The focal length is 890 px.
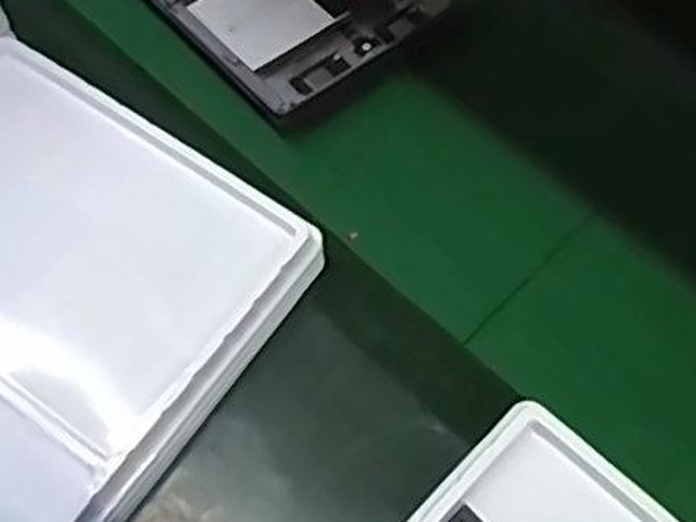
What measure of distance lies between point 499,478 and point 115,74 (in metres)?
0.345

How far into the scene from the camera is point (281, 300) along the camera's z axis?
0.482 m

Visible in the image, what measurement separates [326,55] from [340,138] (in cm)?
5.4

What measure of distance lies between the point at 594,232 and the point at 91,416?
309 millimetres

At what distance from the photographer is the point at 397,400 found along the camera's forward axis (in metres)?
0.473

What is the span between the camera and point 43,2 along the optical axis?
58.7cm

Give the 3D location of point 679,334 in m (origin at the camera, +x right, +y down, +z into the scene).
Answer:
(0.205, 0.045, 0.547)

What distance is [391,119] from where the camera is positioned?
57.5 centimetres

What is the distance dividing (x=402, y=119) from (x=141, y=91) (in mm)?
167

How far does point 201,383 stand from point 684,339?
0.296 meters

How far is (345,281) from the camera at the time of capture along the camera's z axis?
20.11 inches

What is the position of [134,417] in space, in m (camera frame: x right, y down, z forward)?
(-0.103, 0.075, 0.442)

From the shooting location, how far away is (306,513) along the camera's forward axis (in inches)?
17.74

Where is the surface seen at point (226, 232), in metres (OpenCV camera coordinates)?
(-0.065, -0.016, 0.487)

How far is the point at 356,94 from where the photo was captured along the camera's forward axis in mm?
579

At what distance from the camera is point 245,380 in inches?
18.97

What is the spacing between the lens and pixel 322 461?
46.1 centimetres
